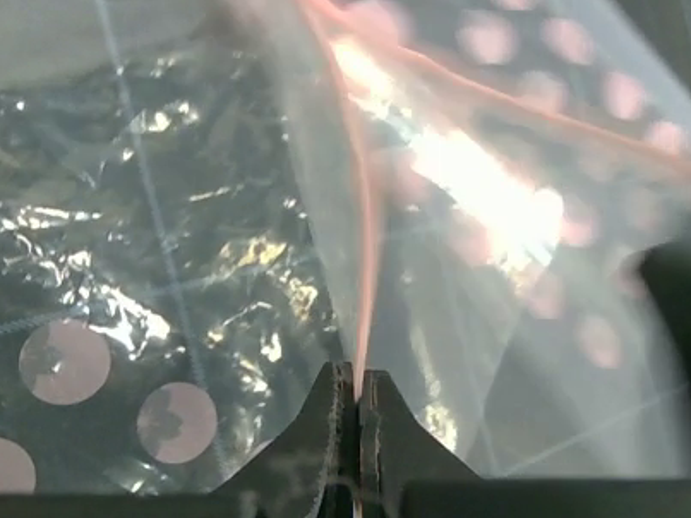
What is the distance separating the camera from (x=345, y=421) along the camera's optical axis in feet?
0.357

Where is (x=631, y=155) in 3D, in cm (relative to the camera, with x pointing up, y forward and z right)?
(5.3, 33.9, 14.6)

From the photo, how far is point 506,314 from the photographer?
288 mm

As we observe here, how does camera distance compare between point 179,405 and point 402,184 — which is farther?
point 402,184

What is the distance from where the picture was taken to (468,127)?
0.293m

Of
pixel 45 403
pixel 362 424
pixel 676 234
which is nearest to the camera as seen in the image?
pixel 362 424

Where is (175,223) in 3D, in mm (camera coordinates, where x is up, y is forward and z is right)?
(12, 230, -57)

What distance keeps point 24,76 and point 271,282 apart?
0.333 feet

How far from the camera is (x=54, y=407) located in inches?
8.04

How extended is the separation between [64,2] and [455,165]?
15.7 centimetres

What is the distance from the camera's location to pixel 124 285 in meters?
0.219

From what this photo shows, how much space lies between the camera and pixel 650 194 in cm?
34.1

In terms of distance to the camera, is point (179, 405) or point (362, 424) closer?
point (362, 424)

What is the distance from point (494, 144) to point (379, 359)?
11.1 centimetres

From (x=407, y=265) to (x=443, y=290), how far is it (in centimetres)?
2.0

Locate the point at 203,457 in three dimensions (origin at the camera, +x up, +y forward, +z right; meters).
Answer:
(-0.066, 0.222, -0.047)

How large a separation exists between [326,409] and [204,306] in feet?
0.408

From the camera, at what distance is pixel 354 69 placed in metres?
0.271

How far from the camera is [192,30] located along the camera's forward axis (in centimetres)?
24.3

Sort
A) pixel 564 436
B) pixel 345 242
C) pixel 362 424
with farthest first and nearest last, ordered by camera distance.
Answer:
1. pixel 564 436
2. pixel 345 242
3. pixel 362 424

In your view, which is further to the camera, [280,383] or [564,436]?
[564,436]

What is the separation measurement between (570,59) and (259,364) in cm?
21.5

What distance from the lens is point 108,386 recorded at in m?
0.213
